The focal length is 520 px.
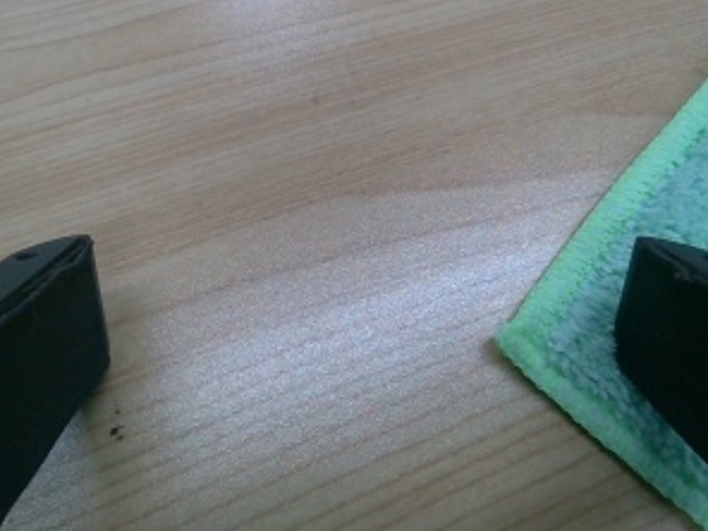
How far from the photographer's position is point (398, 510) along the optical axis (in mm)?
87

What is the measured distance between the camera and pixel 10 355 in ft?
0.195

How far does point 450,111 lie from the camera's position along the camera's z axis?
0.393ft

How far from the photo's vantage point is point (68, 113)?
0.371 feet

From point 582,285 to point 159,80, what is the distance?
0.337ft

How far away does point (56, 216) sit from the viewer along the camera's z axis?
10.3cm

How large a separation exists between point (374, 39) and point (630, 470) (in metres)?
0.106

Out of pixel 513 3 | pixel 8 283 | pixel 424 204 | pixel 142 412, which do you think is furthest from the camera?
pixel 513 3

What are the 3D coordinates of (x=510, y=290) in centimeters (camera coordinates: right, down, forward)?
(3.1, 0.5, 10.4)

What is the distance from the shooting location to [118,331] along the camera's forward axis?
0.095 metres

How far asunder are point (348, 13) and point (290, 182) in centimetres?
5.2

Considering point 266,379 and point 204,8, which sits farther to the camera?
point 204,8

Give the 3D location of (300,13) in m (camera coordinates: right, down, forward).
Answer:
(-0.014, -0.063, 0.129)

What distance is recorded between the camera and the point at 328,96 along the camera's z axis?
11.9 cm

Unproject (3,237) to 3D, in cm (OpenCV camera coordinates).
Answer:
(-7.1, -0.6, 10.0)

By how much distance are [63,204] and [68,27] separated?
50 millimetres

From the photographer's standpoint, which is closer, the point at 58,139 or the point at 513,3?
the point at 58,139

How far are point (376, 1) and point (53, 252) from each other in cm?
10.2

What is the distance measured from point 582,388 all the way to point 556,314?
0.014 metres

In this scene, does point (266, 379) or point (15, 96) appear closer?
point (266, 379)

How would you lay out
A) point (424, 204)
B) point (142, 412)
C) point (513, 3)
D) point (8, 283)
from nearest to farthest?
point (8, 283)
point (142, 412)
point (424, 204)
point (513, 3)

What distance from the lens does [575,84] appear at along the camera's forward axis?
0.411 ft

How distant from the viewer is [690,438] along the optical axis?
7.6 centimetres
